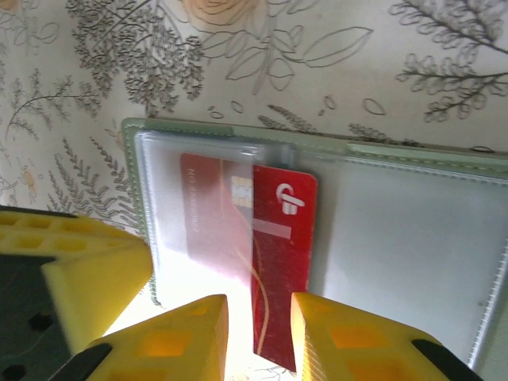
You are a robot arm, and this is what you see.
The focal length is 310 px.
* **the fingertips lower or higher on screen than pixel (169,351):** Higher.
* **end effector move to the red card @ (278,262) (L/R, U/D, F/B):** 0.7 cm to the right, 0.1 cm up and 2.0 cm forward.
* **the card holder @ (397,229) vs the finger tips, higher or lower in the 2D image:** Higher.
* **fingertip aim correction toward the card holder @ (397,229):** 4.0 cm to the right and 2.3 cm up.
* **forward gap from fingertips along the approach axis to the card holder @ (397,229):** 0.7 cm.
